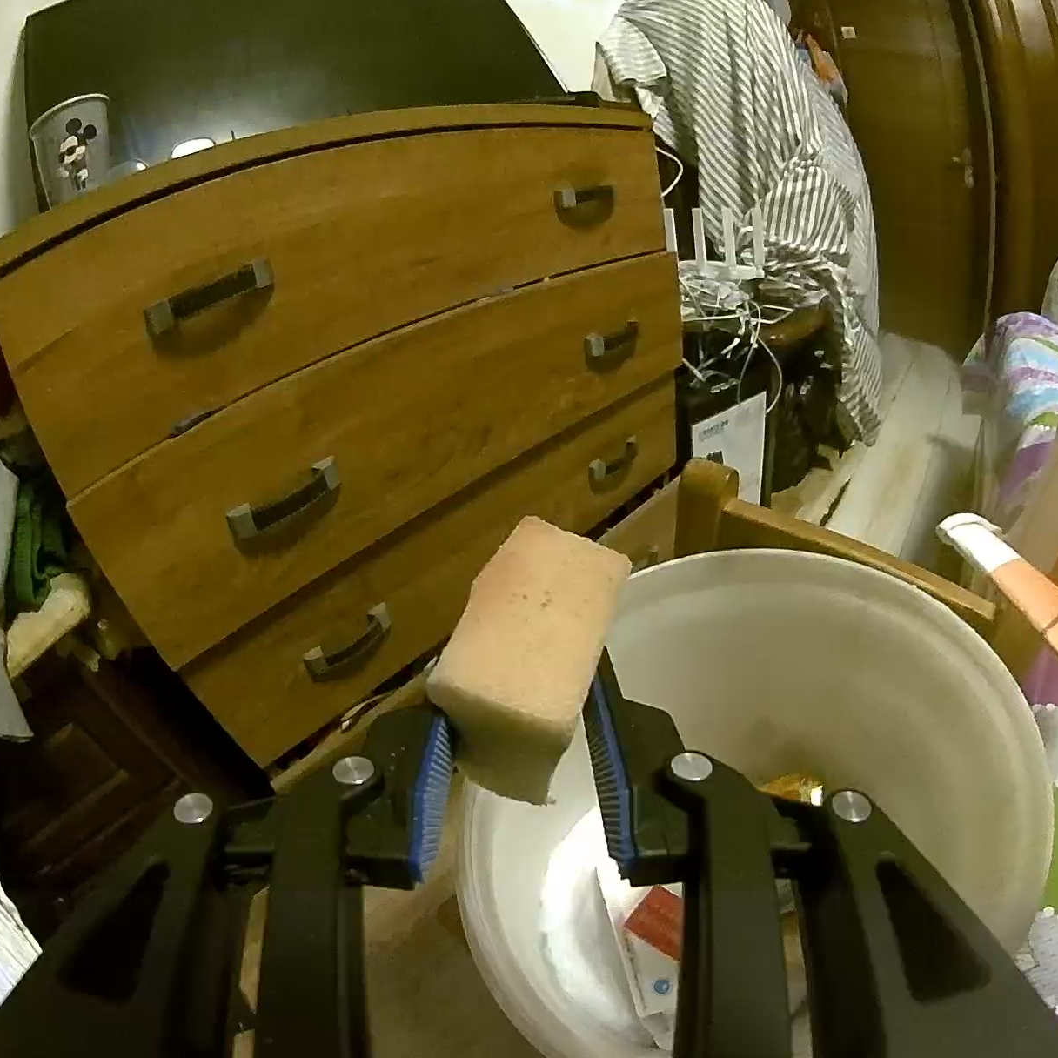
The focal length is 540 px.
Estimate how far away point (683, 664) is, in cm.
27.8
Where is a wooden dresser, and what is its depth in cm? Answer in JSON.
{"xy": [346, 384], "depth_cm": 43.3}
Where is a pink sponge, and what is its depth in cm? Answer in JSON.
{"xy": [533, 640], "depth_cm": 9.9}
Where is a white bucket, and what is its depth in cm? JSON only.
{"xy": [868, 627], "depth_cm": 23.0}
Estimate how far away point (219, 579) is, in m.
0.406
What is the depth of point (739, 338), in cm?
85.6
